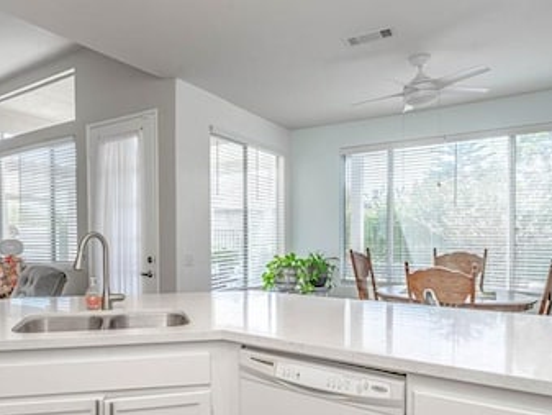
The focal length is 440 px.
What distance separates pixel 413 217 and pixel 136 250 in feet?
10.4

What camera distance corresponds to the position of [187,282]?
389cm

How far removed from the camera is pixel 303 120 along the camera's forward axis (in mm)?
5660

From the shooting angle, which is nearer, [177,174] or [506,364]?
[506,364]

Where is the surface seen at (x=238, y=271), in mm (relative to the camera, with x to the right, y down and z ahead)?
(-445, 716, 4840)

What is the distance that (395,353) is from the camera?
1.42 meters

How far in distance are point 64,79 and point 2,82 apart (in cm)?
120

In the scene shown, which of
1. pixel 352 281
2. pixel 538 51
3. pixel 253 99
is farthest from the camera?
pixel 352 281

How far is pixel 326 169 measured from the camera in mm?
5930

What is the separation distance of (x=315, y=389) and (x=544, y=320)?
1069 millimetres

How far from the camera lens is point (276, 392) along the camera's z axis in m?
1.57

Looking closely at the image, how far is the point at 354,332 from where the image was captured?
168 cm

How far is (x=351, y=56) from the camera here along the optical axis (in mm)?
3682

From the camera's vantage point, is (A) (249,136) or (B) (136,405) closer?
(B) (136,405)

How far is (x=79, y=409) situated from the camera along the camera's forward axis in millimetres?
1453

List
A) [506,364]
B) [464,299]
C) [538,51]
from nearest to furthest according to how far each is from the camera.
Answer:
[506,364], [464,299], [538,51]

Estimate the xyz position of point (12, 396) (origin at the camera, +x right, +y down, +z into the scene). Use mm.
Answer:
(-935, 669, 1379)

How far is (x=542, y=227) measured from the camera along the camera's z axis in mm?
4873

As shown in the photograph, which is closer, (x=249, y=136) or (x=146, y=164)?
(x=146, y=164)

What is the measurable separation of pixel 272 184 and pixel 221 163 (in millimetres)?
1216

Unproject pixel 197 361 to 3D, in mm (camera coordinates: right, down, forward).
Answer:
(-309, 596, 1635)

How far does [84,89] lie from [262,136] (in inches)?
82.8

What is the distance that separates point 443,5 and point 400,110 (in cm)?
231
